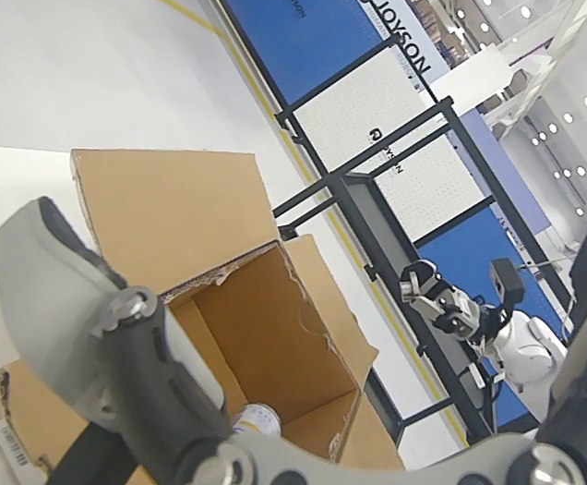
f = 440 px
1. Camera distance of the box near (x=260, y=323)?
Its depth is about 634mm.
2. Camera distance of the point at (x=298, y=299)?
Its depth is about 610mm.
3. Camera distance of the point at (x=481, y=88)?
Its depth is about 4816mm.
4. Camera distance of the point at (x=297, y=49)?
Its depth is about 3297mm.
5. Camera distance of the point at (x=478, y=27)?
Its depth is about 5483mm.
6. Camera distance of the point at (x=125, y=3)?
Its depth is about 2343mm.
